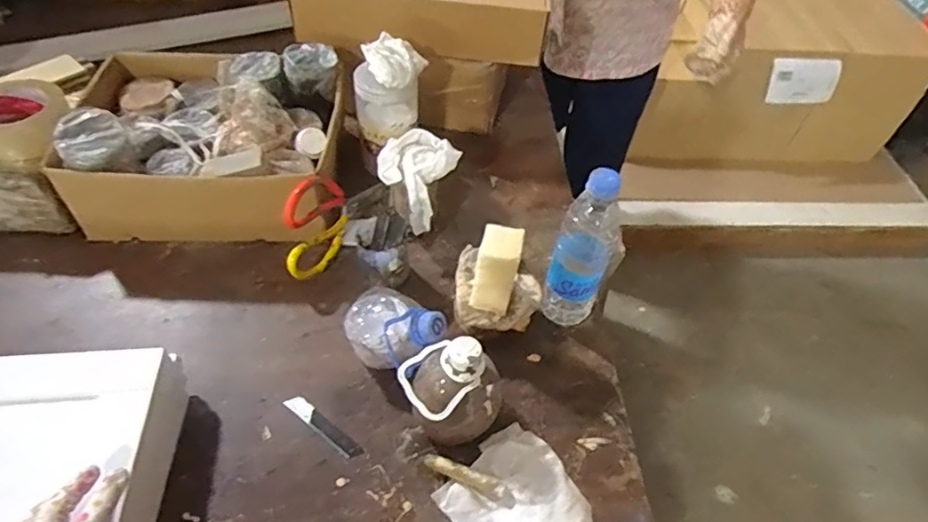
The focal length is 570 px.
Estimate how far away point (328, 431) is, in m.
0.606
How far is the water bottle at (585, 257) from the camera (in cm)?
64.1
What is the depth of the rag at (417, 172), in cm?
74.1
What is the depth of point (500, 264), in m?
0.601
